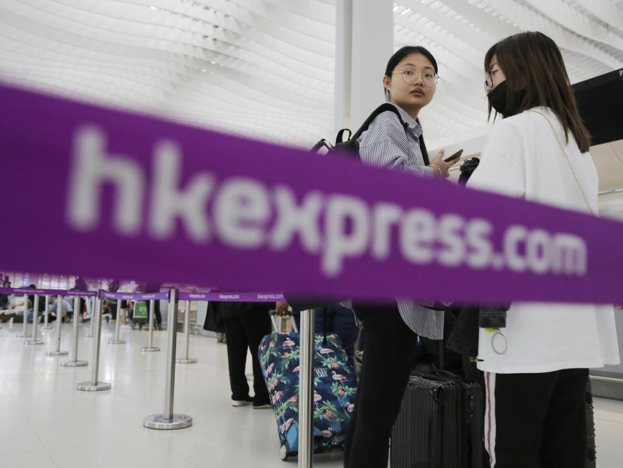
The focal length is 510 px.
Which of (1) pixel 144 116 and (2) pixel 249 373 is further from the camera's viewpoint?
(2) pixel 249 373

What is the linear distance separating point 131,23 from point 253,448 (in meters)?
10.6

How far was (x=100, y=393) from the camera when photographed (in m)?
3.84

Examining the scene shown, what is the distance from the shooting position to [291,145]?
0.49 meters

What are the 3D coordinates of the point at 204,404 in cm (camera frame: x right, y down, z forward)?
(-75, 120, 354)

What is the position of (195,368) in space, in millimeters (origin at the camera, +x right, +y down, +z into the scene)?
(-1245, 1437, 5417)

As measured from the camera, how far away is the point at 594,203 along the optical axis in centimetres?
120

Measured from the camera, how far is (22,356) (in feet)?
19.2

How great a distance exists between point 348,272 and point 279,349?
2.42 meters

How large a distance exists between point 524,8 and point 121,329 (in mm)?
11113

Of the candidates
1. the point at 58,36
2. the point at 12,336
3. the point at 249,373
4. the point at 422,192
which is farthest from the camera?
the point at 58,36

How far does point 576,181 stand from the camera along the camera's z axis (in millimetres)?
1154

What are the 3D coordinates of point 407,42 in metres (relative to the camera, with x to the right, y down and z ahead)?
(2.27, -4.52, 11.97)

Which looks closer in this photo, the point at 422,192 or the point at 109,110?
the point at 109,110

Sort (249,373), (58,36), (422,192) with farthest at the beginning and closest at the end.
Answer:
(58,36) → (249,373) → (422,192)

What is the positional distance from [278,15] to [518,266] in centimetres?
1082

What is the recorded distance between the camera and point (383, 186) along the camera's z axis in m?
0.52

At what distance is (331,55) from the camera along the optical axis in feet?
39.6

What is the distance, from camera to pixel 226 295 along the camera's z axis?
9.81 feet

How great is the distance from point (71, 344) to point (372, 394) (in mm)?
7355

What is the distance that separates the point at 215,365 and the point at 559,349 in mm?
5032

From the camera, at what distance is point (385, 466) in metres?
1.28

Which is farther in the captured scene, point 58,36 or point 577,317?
point 58,36
